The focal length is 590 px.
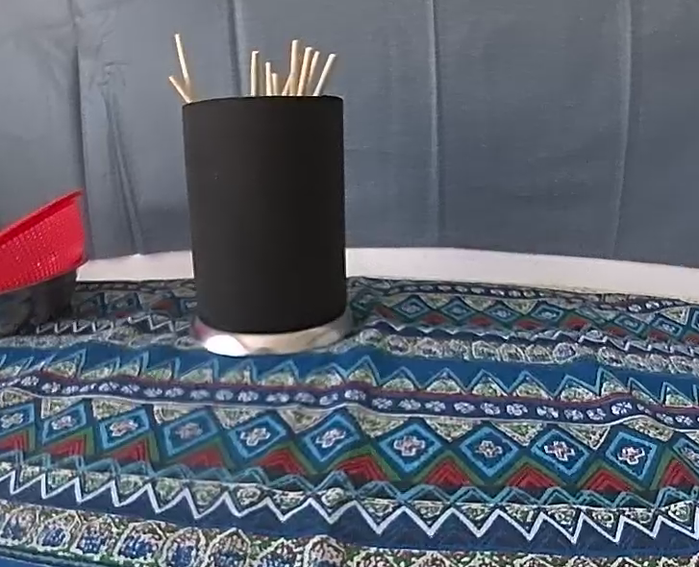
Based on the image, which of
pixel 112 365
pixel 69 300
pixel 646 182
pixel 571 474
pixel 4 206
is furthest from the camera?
pixel 4 206

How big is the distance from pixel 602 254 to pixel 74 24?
65.4 cm

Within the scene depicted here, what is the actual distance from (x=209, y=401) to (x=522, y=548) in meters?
0.185

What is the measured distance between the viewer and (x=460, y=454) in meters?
0.256

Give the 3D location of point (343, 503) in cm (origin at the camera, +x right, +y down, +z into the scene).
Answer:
(-0.2, 8.4, 21.8)

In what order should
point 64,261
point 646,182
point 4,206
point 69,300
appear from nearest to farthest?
point 64,261, point 69,300, point 646,182, point 4,206

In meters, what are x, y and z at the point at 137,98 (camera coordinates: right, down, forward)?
(-0.233, -0.221, 0.625)

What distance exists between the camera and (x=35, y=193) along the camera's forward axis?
2.195 feet

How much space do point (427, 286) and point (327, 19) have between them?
30.6cm

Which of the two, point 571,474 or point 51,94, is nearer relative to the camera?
point 571,474

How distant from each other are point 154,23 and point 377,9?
24.1cm

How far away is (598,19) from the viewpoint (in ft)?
1.804

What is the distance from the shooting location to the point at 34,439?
0.880 feet

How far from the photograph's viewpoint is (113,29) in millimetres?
605

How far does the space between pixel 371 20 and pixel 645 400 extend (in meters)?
0.455

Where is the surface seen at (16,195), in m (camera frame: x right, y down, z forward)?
(-0.418, -0.133, 0.673)

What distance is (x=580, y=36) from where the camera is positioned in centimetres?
55.7

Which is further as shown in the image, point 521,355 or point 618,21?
point 618,21

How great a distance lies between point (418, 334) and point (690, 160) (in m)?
0.421

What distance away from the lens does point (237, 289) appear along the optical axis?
37.4cm

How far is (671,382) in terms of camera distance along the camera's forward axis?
335 mm

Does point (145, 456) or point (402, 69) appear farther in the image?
point (402, 69)

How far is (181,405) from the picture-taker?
30.8 cm
